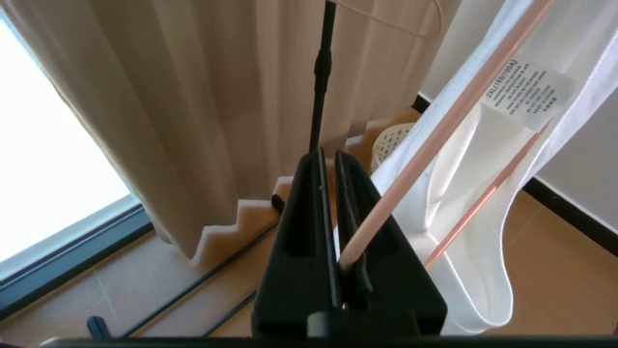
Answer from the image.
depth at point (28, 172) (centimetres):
97.8
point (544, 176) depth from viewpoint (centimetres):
141.6
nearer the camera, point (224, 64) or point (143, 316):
point (224, 64)
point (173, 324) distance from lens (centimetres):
106.9
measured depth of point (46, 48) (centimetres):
52.8
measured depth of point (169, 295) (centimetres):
112.8
